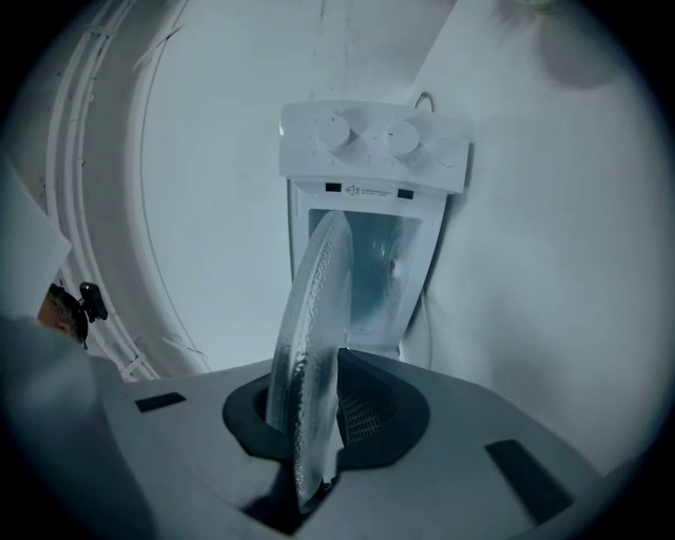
Work out how far the control panel at (370,142) is from the camera's viewpoint. Answer: 0.146 meters.
Let me know the depth of point (431,325). Answer: 0.238 meters.
Could you work out the distance between point (405,199) and the control panel at (370,142)? Answer: 0.086 meters.
Depth reading at point (355,134)? Answer: 0.143 meters.
depth of point (459,212) Answer: 0.186 meters.
